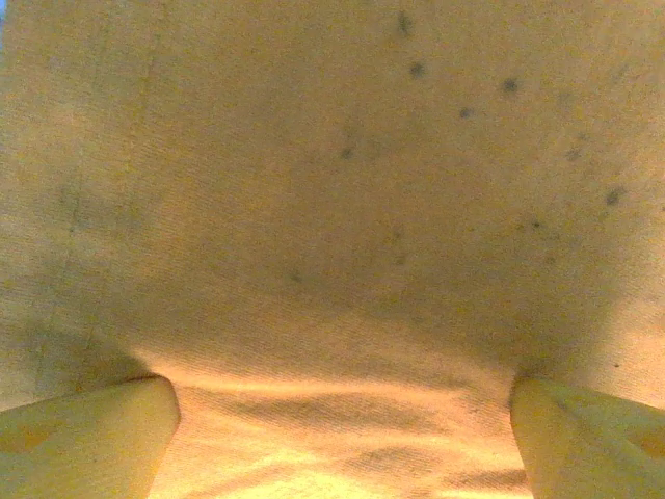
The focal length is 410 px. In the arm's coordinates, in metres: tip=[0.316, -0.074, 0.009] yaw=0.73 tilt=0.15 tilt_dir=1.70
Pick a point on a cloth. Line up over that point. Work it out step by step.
Cloth: pixel (334, 215)
Spot straight below the gripper: (337, 396)
Error right in the picture ~ -0.001 m
Error up in the picture ~ 0.044 m
Picture right, in the arm's axes = (cos(yaw), sin(yaw)) = (cos(0.73), sin(0.73)) = (0.745, 0.667)
Picture up, in the arm's axes = (-sin(yaw), cos(yaw)) = (-0.667, 0.745)
Move = error right * picture right + error up * picture up = -0.001 * (0.745, 0.667) + 0.044 * (-0.667, 0.745) = (-0.030, 0.032) m
Target = tip + move = (0.316, -0.074) + (-0.030, 0.032) = (0.286, -0.042) m
Distance to move = sqrt((-0.030)**2 + 0.032**2) = 0.044 m
Lined up before the move (within 0.02 m)? 0.044 >= 0.02, so no
